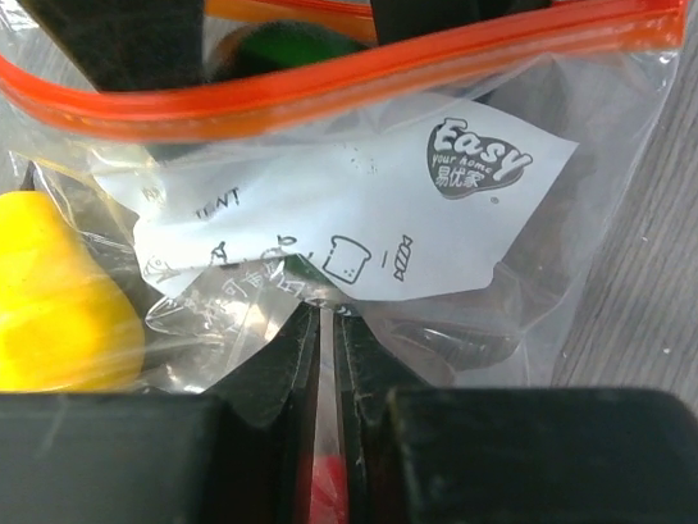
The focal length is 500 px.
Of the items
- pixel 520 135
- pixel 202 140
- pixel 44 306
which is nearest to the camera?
pixel 202 140

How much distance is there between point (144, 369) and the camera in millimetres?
168

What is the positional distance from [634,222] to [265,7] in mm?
156

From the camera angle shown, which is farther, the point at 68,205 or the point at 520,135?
the point at 68,205

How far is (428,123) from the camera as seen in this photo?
116 mm

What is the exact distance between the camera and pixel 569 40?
0.366 ft

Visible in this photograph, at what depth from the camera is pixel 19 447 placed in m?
0.032

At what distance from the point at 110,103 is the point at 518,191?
0.095m

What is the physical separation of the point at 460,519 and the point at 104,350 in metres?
0.150

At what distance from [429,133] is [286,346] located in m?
0.058

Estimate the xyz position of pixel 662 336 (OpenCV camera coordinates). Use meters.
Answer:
(0.112, 0.027, 0.183)

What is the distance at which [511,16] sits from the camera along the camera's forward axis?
109 millimetres

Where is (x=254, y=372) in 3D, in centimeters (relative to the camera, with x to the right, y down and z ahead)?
(-1.7, 2.0, 9.1)

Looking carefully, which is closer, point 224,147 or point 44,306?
point 224,147

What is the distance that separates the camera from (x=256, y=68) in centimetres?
12.6

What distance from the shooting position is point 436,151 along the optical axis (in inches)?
4.69

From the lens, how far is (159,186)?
0.371 ft

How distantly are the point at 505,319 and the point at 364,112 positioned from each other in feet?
0.343

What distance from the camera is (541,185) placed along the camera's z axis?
0.422ft

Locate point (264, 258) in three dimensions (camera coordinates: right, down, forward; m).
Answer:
(-0.020, -0.001, 0.117)

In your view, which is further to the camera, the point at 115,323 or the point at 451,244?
the point at 115,323

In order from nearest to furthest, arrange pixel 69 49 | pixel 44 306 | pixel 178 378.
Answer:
1. pixel 69 49
2. pixel 44 306
3. pixel 178 378

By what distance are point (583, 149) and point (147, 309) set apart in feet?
0.542
